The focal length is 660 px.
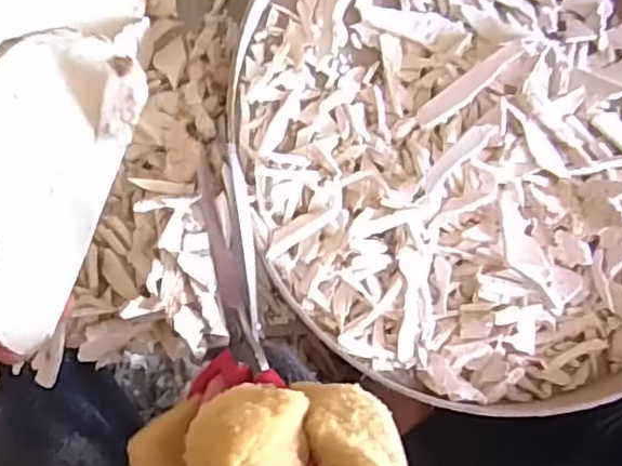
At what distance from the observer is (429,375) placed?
36.7cm

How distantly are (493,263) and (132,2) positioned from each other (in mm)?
245

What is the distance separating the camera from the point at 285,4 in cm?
38.7

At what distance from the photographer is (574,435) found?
417mm

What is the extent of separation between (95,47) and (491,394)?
10.61 inches

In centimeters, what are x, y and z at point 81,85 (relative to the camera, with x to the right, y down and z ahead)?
(-9.8, -6.2, 28.4)

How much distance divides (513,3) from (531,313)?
7.10 inches

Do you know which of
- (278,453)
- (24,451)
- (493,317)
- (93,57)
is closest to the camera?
(278,453)

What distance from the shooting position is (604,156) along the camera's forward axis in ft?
1.260

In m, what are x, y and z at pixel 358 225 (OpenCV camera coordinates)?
(0.026, -0.004, 0.364)

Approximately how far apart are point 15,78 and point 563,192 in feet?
0.958

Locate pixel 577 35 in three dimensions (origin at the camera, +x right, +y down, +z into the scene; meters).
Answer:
(0.155, -0.115, 0.396)

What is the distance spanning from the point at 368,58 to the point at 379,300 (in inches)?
5.51

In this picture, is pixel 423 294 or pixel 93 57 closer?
pixel 93 57

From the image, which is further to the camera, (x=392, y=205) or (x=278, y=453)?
(x=392, y=205)

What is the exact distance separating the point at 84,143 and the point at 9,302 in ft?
0.248

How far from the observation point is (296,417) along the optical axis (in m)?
0.231

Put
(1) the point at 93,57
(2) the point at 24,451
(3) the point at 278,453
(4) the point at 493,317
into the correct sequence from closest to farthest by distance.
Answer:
(3) the point at 278,453
(1) the point at 93,57
(4) the point at 493,317
(2) the point at 24,451

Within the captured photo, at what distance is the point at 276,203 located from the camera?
1.182 feet

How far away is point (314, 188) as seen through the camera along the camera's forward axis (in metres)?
0.366

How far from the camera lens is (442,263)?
0.374 meters

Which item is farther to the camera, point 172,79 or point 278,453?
point 172,79

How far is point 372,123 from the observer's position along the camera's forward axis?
1.254ft
